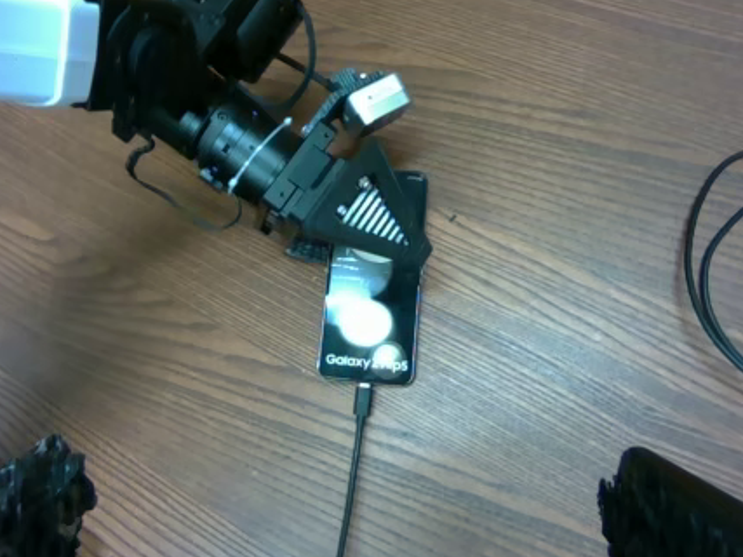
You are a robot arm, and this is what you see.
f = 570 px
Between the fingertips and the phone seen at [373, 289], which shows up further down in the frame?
The fingertips are further down in the frame.
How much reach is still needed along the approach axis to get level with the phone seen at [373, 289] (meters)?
Roughly 0.313 meters.
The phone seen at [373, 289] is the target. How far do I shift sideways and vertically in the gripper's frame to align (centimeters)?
The in-plane displacement from the gripper axis to the phone seen at [373, 289] amounts to 1.2 centimeters right and 12.3 centimeters down.
